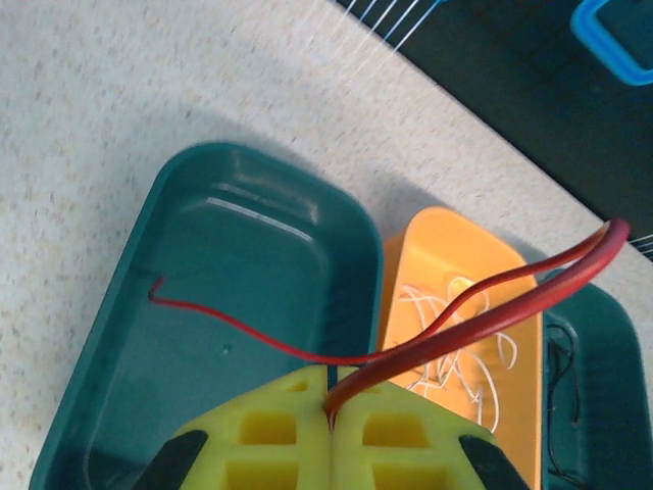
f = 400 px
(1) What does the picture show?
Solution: A yellow gripper holds a bent red wire above a speckled surface with two green bins and an orange one, some with thin wires inside.
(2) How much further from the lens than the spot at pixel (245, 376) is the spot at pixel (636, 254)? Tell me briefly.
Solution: The spot at pixel (636, 254) is farther by 0.354 m.
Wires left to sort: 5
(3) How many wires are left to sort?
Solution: There are 5 wires left to sort.
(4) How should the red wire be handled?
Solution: Grip it gently but firmly, and keep its loose ends from snagging on the bins.
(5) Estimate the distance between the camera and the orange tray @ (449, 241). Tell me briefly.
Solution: The depth is 0.376 m.
